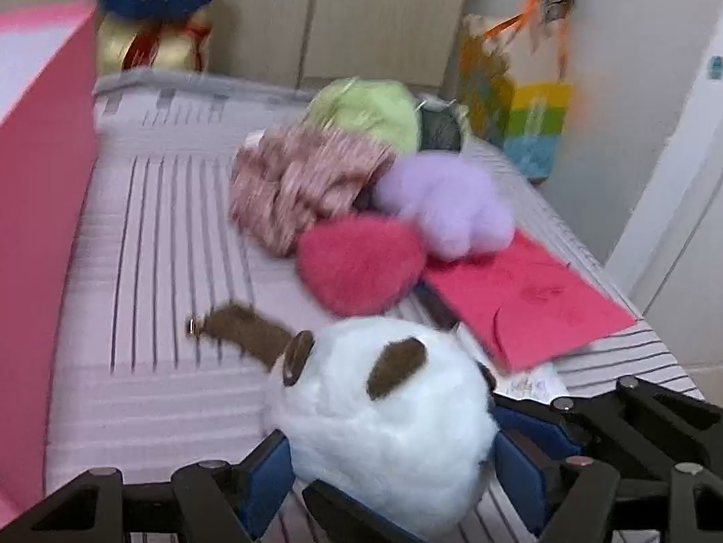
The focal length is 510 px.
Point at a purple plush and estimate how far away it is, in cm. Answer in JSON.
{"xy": [443, 203], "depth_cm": 25.8}
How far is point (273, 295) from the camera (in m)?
0.262
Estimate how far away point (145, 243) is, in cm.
26.7
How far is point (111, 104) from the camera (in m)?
0.400
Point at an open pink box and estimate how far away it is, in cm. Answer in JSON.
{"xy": [3, 223], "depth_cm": 13.4}
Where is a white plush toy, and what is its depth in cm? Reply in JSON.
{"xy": [383, 425], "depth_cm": 14.1}
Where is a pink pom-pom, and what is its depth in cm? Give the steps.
Position in the image: (360, 264)
Endpoints: (296, 271), (427, 258)
Apparent span = sqrt((427 - 296)^2 + (271 - 258)^2) = 132 px
Real span ≈ 6.8 cm
Depth = focal length * real span / apparent span = 510 * 6.8 / 132 = 26.3 cm
